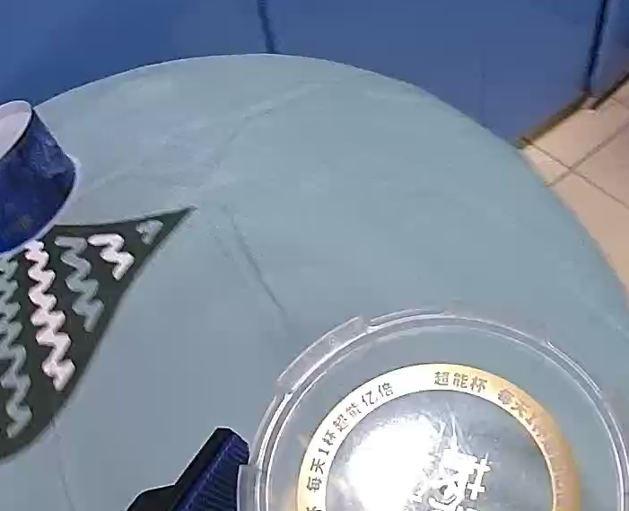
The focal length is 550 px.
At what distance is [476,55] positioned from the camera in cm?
81.3

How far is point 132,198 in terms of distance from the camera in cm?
29.4

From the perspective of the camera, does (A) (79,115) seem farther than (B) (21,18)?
No

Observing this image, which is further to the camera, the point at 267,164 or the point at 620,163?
the point at 620,163

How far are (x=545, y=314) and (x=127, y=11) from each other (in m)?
0.46

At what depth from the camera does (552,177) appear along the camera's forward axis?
1.03m

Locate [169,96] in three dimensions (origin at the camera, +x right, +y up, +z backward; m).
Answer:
(-0.102, 0.105, -0.354)

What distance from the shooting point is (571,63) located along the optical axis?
1005mm

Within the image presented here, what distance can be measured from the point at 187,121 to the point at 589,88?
3.551ft

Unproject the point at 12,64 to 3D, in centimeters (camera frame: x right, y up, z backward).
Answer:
(-28.3, 16.9, -42.5)

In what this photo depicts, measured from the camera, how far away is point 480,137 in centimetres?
27.5

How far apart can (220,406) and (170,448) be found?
26 mm

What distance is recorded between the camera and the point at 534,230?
230 millimetres

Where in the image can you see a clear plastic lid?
[449, 501]

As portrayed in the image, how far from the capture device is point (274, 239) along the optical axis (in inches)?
10.03

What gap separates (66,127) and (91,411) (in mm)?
228

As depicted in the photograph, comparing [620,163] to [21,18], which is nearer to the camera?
[21,18]

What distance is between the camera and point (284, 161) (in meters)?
0.29
